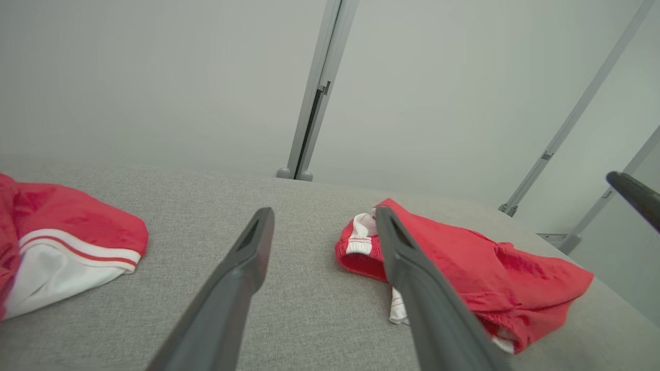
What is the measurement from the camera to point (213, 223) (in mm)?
270

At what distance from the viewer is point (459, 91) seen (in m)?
0.798

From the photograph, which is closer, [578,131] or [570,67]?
[570,67]

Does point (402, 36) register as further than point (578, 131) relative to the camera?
No

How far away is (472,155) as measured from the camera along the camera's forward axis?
946 mm

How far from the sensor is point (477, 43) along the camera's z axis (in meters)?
0.734

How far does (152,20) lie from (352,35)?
0.434m

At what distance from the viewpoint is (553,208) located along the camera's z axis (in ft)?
4.038

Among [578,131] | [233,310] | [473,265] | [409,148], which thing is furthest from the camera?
[578,131]

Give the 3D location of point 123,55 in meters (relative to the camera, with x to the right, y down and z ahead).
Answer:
(-0.427, -0.270, 0.524)

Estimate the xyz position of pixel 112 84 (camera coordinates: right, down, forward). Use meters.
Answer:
(-0.467, -0.219, 0.542)

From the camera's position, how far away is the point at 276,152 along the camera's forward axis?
734mm

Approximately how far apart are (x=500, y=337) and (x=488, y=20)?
0.818 metres

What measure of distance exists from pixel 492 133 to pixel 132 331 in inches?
42.50

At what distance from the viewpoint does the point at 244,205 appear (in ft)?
1.043

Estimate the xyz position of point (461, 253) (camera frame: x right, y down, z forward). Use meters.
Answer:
(0.142, 0.073, 0.272)

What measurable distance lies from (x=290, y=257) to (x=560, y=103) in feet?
3.878

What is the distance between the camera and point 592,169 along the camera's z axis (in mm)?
1102

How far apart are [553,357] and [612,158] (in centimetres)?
133.8

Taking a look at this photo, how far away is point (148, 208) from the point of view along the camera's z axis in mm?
262

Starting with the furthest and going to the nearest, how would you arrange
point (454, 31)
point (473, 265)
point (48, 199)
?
point (454, 31) → point (473, 265) → point (48, 199)

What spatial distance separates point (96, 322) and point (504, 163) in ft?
3.997

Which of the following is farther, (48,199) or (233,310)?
(48,199)
